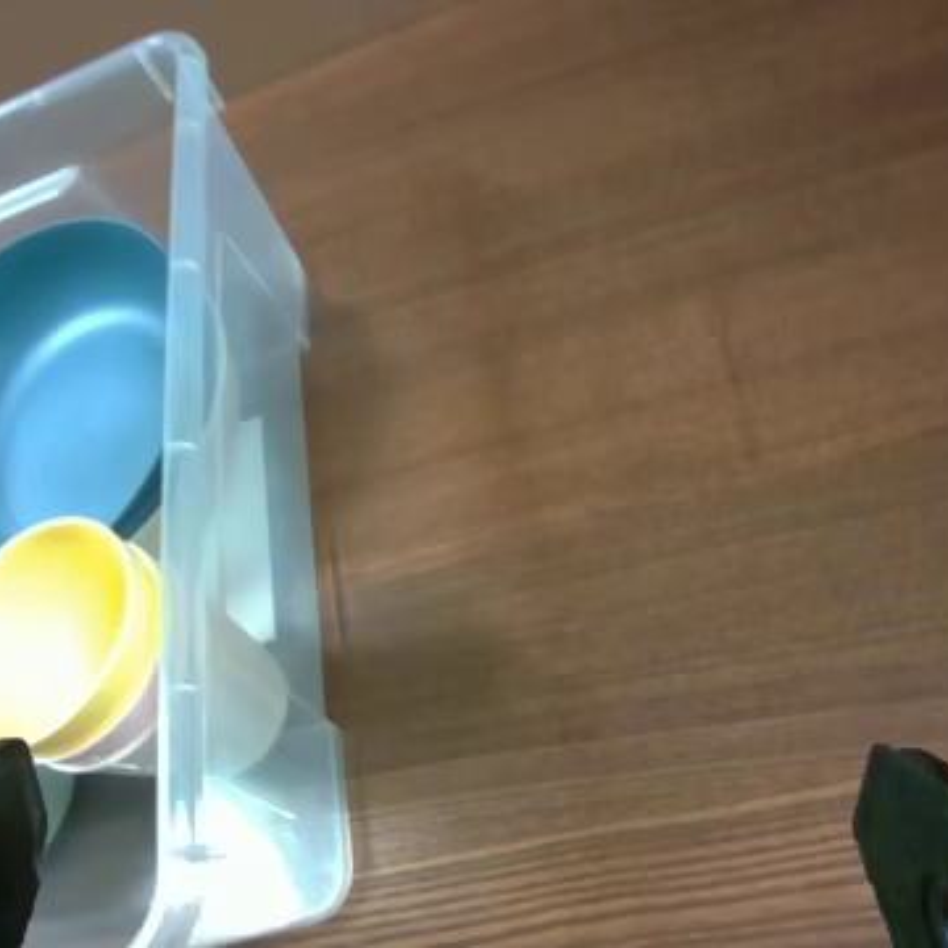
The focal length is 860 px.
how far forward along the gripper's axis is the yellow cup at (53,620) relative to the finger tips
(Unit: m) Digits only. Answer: 0.159
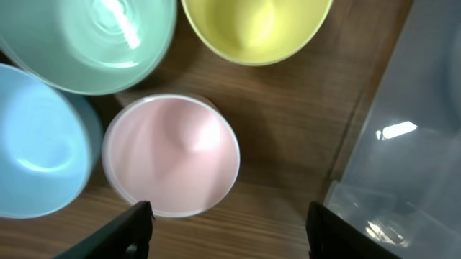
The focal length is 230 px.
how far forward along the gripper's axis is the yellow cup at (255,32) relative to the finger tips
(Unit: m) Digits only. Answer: 0.138
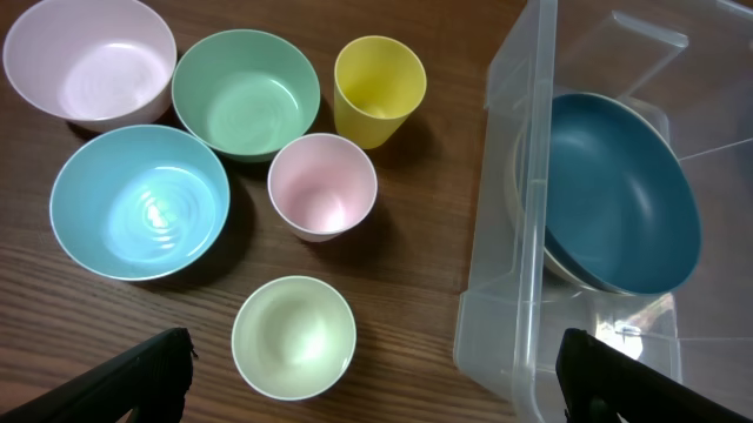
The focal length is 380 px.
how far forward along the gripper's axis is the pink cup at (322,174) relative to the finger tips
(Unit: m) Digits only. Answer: 0.242
